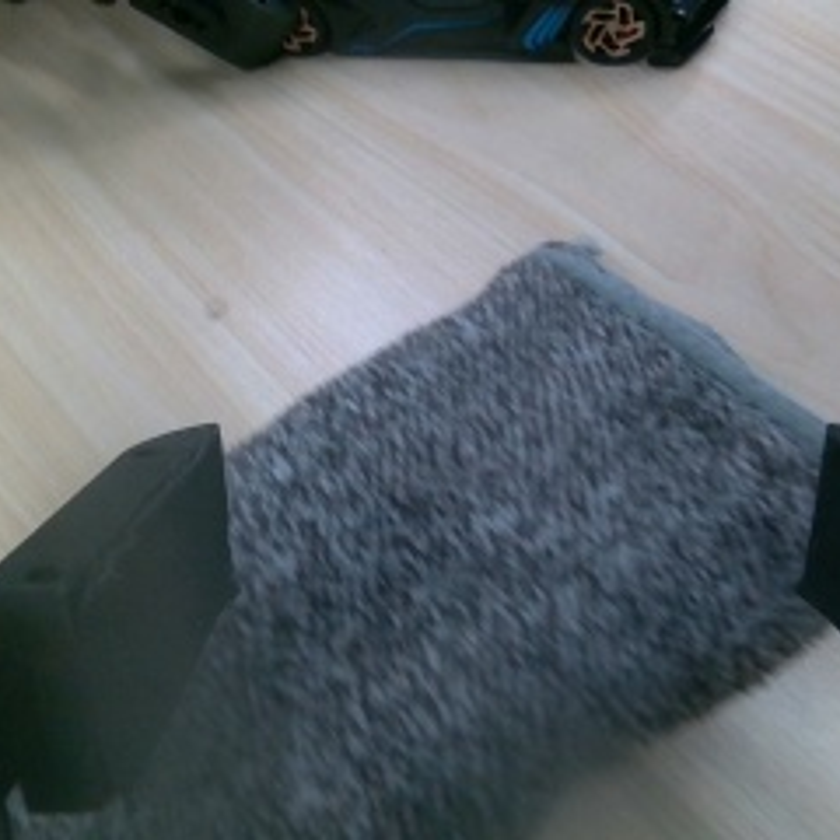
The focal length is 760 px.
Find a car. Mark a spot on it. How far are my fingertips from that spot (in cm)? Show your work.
Where the fingertips would meet: at (510, 463), depth ≈ 11.2 cm
Car: at (607, 43), depth ≈ 20.5 cm
Ahead = object depth − fingertip depth = 20.5 − 11.2 = 9.3 cm
Right of the fingertips ≈ 3.4 cm
Down from the fingertips ≈ -10.8 cm
Total distance = √(ahead² + right² + down²) = √(9.3² + 3.4² + (-10.8)²) = 14.7 cm
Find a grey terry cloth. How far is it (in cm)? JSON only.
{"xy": [519, 509], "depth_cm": 14.2}
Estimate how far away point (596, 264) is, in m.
0.180
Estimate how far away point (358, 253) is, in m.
0.191
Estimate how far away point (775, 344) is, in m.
0.170
